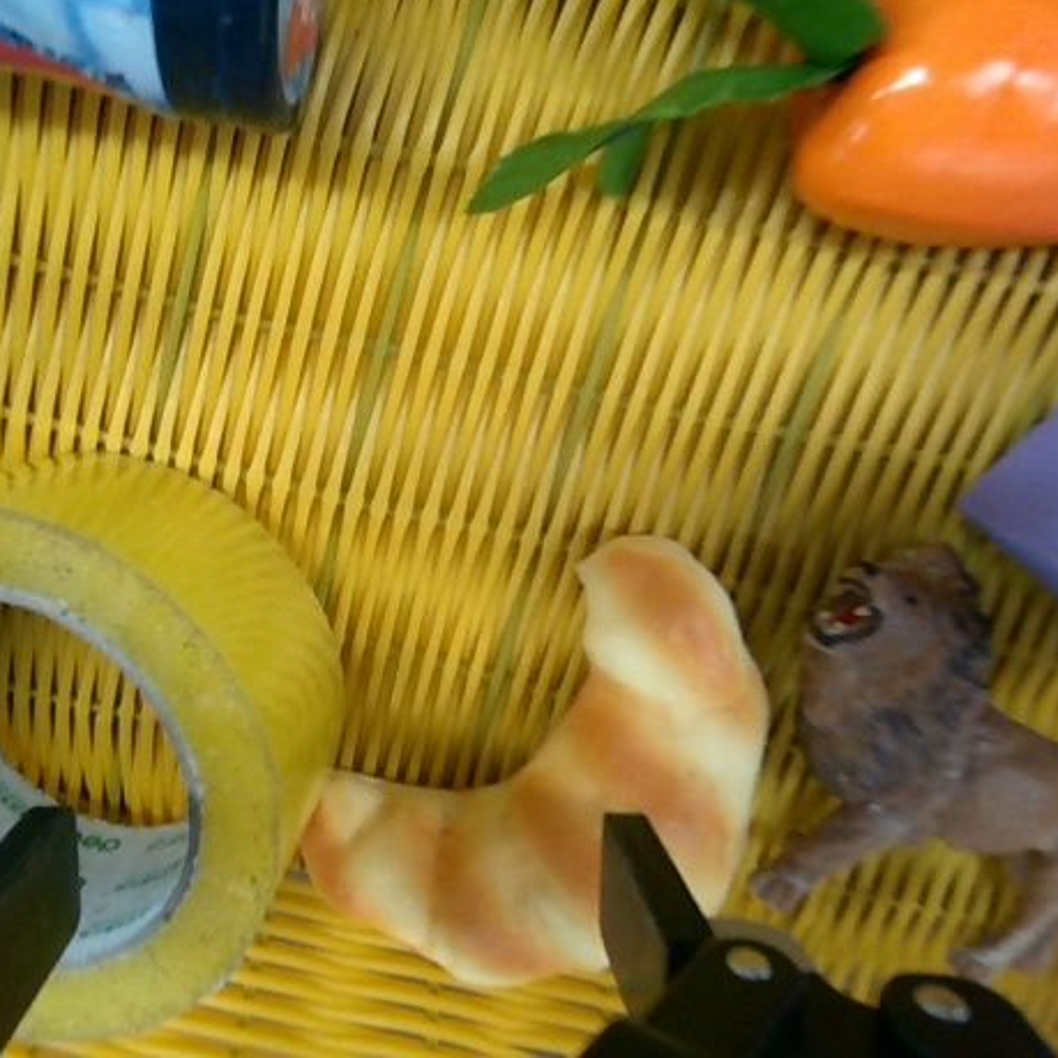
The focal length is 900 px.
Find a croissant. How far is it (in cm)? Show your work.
Pixel: (480, 874)
Edges: (406, 943), (746, 653)
Size in the image = sqrt((746 - 406)^2 + (943 - 653)^2) = 447 px
Real size: about 9.7 cm
Distance = focal length * real size / size in the image = 900 * 9.7 / 447 = 19.5 cm
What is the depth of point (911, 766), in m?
0.175
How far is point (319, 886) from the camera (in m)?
0.209
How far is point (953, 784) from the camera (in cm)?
17.5
